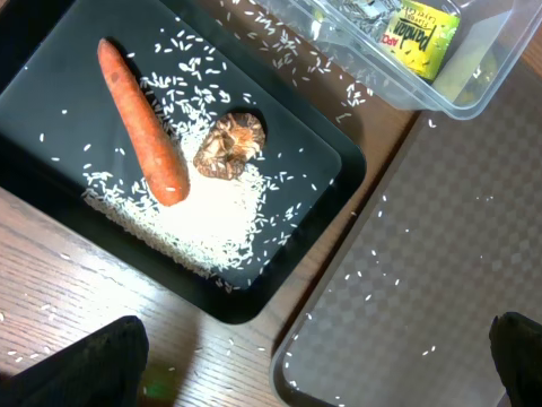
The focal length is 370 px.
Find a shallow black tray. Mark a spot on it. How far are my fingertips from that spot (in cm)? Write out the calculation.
Where the fingertips would meet: pixel (316, 333), depth ~ 9.5 cm
Shallow black tray: pixel (27, 69), depth ~ 27.8 cm
Ahead = object depth - fingertip depth = 27.8 - 9.5 = 18.3 cm
Right of the fingertips ~ -22.3 cm
Down from the fingertips ~ -13.7 cm
Distance = sqrt(ahead**2 + right**2 + down**2) = sqrt(18.3**2 + (-22.3)**2 + (-13.7)**2) = 31.9 cm
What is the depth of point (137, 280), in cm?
32.4
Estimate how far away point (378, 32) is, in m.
0.311
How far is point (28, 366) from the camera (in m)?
0.316
